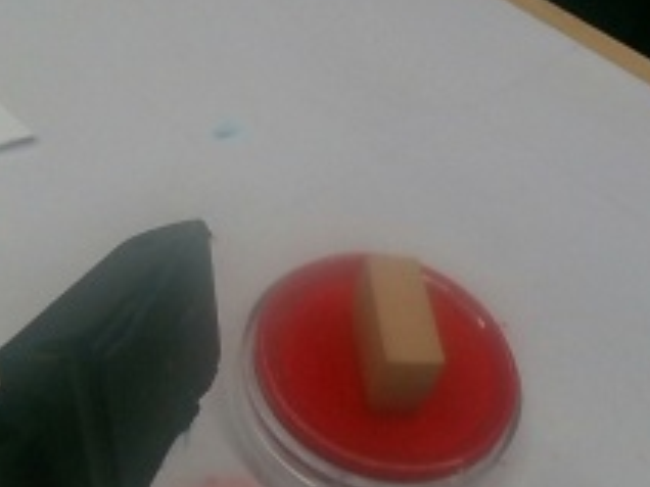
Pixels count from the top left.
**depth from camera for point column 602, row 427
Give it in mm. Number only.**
200

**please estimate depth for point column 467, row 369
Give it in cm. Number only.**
18.6

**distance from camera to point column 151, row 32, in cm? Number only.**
30.5

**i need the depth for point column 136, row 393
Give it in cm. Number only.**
7.7

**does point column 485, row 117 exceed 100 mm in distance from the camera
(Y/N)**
Y.

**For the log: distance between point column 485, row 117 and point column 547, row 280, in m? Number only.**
0.107

